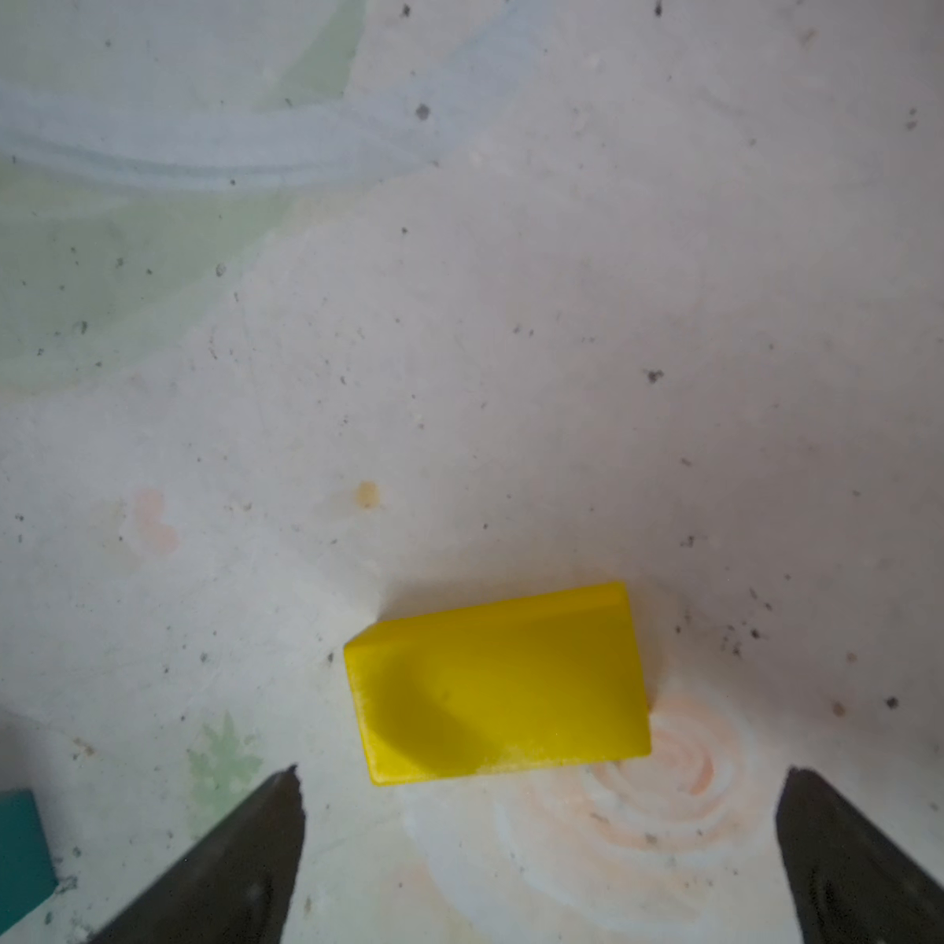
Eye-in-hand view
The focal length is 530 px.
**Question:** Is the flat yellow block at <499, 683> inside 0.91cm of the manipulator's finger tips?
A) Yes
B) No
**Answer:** B) No

